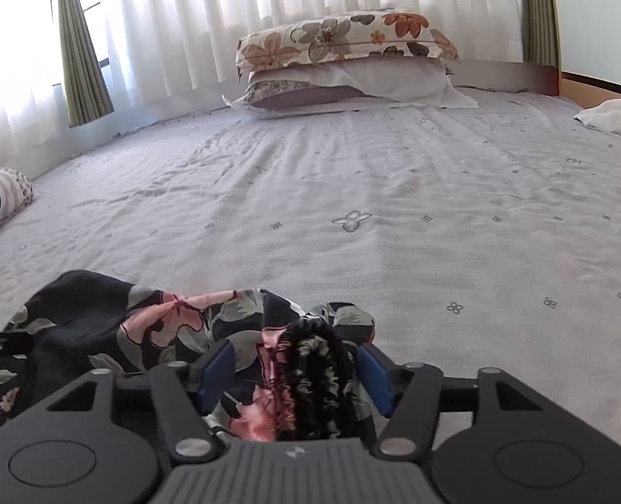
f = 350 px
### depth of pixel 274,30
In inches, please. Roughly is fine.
38 inches

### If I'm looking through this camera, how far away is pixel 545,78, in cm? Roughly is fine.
123 centimetres

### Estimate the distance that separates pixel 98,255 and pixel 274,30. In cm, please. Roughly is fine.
92 centimetres

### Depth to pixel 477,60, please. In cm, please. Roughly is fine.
128 centimetres

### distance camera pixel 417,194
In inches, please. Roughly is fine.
17 inches

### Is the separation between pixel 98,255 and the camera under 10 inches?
no

